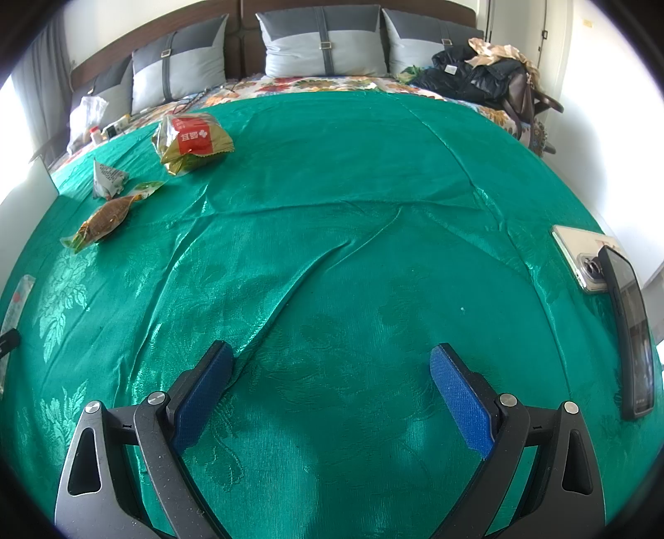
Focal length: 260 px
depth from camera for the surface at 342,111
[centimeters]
About 31.4 cm
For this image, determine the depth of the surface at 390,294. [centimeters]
About 13.4 cm
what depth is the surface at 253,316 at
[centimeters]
About 12.7 cm
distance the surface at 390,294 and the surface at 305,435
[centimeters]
About 8.3 cm
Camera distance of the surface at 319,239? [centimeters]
About 15.8 cm
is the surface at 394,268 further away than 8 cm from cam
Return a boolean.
True
